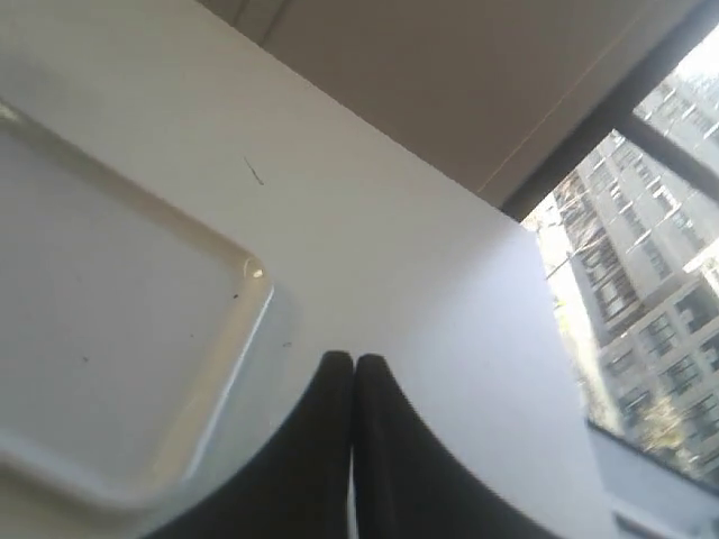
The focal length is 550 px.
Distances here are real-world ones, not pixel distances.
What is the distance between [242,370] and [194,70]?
1.184 ft

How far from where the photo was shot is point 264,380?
320 millimetres

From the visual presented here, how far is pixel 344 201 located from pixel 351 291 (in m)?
0.13

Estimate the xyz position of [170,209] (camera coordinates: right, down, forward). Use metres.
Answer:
(-0.128, -0.025, 0.377)

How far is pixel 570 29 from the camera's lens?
0.81 meters

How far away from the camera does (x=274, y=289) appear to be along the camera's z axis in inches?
14.93

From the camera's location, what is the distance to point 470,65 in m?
0.85

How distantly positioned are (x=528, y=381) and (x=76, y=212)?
0.36m

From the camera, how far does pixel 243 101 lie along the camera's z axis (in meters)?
0.57

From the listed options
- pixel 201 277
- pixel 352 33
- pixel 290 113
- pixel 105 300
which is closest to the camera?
pixel 105 300

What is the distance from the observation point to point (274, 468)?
7.5 cm

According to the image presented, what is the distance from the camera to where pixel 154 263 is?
34.0cm

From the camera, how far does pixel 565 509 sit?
364 millimetres

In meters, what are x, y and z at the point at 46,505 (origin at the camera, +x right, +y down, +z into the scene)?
(-0.124, 0.103, 0.222)

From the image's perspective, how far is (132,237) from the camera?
13.67 inches

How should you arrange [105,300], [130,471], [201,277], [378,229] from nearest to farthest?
[130,471] < [105,300] < [201,277] < [378,229]

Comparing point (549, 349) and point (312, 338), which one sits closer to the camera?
point (312, 338)

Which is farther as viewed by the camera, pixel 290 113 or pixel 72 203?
pixel 290 113

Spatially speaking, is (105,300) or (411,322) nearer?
(105,300)

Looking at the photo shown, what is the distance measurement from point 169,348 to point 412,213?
33.6cm

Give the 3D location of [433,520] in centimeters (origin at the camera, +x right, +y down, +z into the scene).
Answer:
(0.9, 3.3, 6.6)

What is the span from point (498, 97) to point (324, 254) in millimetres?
553

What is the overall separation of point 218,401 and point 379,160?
406 mm
